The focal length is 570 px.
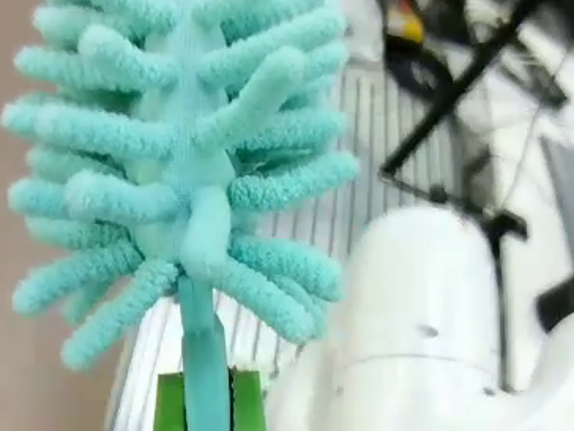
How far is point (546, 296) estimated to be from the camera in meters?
0.809

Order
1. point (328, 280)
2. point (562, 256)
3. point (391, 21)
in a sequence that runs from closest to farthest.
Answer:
point (328, 280) < point (562, 256) < point (391, 21)

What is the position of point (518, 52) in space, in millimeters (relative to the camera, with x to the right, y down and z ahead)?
(514, -363, 1168)

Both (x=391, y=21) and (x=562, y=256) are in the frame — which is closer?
(x=562, y=256)

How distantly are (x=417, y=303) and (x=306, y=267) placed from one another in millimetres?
234

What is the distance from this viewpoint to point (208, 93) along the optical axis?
0.107 metres

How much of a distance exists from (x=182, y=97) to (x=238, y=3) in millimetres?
22

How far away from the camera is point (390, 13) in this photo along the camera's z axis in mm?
1097

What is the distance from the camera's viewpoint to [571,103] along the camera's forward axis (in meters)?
1.170

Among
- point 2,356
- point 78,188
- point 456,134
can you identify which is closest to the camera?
point 78,188

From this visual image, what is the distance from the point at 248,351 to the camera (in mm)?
668

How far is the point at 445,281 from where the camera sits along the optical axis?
35.1 cm

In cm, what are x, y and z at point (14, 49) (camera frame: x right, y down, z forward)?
(-31.6, -20.5, 60.9)

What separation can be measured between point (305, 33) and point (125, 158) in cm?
4.4

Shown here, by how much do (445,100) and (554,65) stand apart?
733 millimetres

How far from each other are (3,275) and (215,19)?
1.493 ft

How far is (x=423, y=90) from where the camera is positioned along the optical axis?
3.623 ft

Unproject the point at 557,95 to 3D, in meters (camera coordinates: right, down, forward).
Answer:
(0.580, -0.263, 1.118)

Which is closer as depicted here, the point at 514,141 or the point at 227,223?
the point at 227,223

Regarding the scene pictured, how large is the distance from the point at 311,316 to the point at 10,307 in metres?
0.429

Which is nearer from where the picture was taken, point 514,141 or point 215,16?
point 215,16

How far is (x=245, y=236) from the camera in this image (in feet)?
0.399

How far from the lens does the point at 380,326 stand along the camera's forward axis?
1.121ft
